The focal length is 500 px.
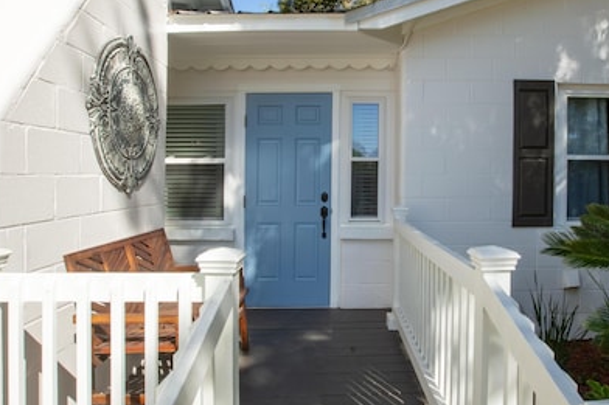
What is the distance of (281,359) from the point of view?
384 centimetres

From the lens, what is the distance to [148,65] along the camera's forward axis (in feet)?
12.1

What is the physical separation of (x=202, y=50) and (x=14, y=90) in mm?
2925

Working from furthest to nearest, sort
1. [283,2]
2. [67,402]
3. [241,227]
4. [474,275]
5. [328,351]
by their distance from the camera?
[283,2], [241,227], [328,351], [67,402], [474,275]

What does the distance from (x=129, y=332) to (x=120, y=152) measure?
1.11 metres

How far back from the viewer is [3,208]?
220 centimetres

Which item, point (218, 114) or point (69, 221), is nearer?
point (69, 221)

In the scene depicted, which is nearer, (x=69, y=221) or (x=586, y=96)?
(x=69, y=221)

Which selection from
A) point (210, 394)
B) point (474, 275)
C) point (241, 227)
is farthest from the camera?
point (241, 227)

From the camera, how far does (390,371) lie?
140 inches

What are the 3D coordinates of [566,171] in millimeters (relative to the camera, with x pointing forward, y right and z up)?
(4412, 2419, 287)

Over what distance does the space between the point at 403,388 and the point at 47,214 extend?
2.33 metres

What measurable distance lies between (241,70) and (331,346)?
2930 millimetres

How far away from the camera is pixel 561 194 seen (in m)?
4.41

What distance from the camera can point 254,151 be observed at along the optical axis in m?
5.29

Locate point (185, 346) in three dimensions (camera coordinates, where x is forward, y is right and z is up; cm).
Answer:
(150, -34, -42)

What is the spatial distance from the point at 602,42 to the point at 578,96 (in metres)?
0.51

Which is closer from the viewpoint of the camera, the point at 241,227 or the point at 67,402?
the point at 67,402

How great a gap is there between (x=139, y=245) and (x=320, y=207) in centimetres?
219

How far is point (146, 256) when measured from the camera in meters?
3.50

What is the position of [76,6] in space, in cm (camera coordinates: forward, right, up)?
(269, -116, 101)

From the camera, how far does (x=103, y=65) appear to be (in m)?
2.96

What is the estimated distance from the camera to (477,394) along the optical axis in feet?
6.56
